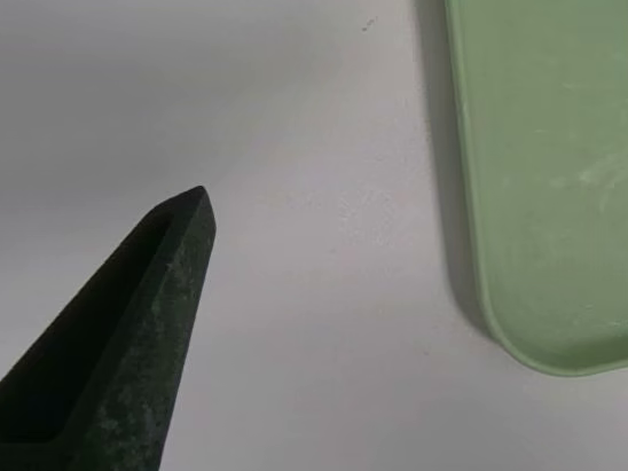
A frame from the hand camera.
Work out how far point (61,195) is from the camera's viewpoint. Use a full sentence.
The distance from the camera to point (61,195) is 22.4 centimetres.
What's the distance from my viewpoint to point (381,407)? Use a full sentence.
Looking through the camera, point (381,407) is about 24.2 centimetres away.
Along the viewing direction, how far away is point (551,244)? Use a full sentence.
From the viewpoint of this photo, point (551,244) is 23.2 centimetres away.
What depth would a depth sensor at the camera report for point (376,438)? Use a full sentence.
The scene depth at point (376,438) is 24.4 centimetres.
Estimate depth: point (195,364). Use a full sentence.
The distance between the camera and point (195,364) comes out to 23.6 centimetres.
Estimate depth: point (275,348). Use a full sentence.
In camera coordinates, point (275,348) has a depth of 23.6 centimetres.
